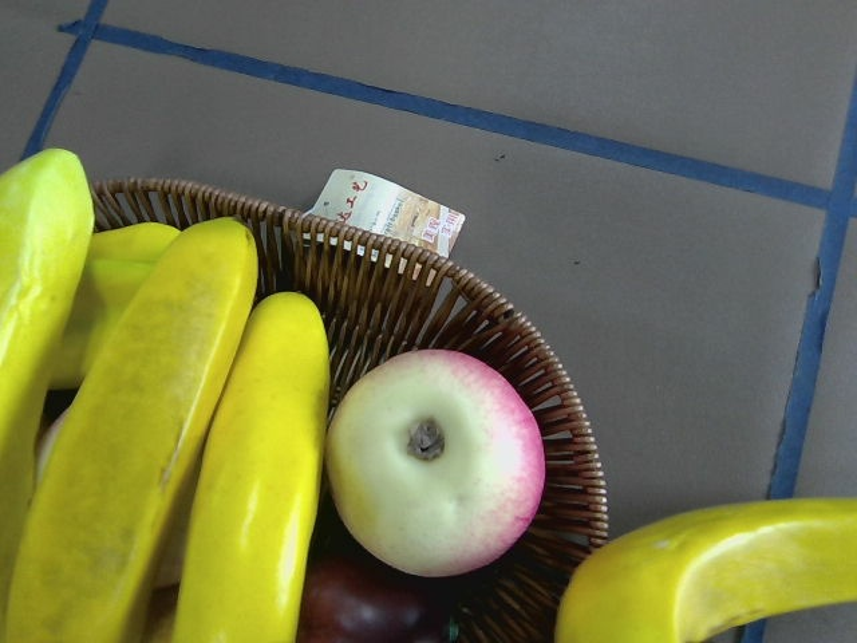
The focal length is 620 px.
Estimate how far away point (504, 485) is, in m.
0.206
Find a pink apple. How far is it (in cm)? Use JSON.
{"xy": [435, 454], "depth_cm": 20.5}
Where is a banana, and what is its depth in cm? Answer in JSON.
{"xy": [260, 476], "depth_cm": 19.1}
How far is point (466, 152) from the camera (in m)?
0.311
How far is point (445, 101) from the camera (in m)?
0.317
